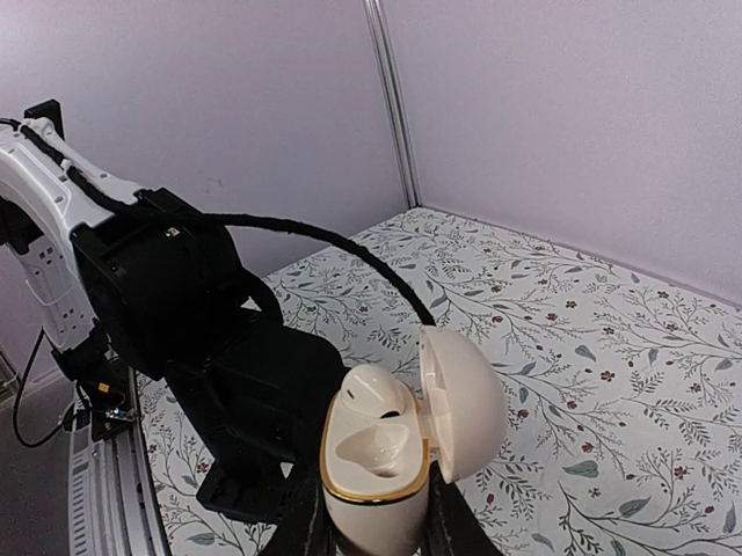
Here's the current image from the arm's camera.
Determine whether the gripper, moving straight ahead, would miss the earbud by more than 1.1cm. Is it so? Yes
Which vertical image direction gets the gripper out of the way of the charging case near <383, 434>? Down
